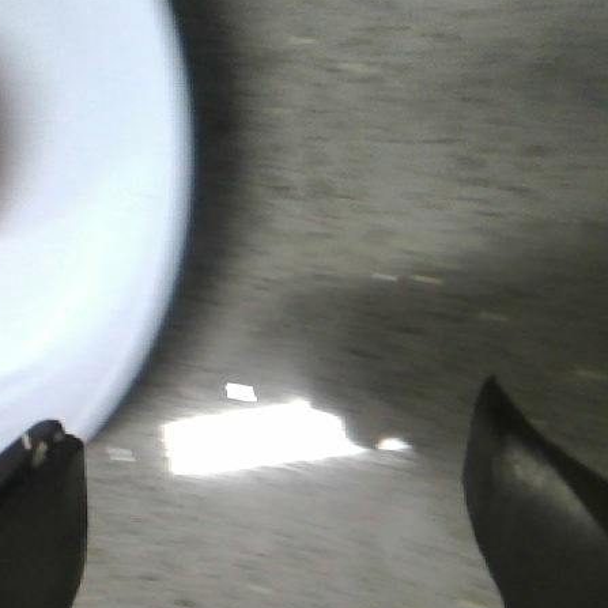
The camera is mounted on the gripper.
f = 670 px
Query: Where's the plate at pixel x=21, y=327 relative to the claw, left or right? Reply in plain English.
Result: With respect to the fingers, the plate at pixel x=21, y=327 is located on the left.
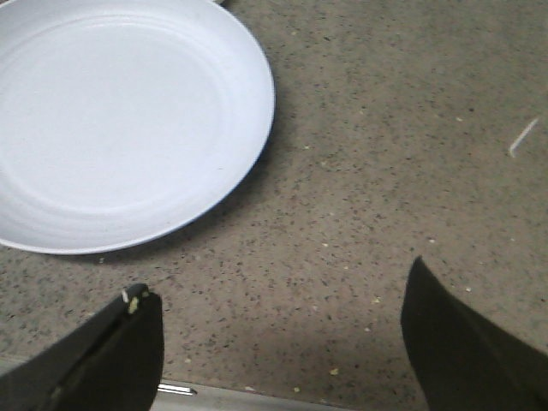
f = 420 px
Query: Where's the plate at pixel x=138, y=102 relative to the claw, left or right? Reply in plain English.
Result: With respect to the fingers, the plate at pixel x=138, y=102 is located on the left.
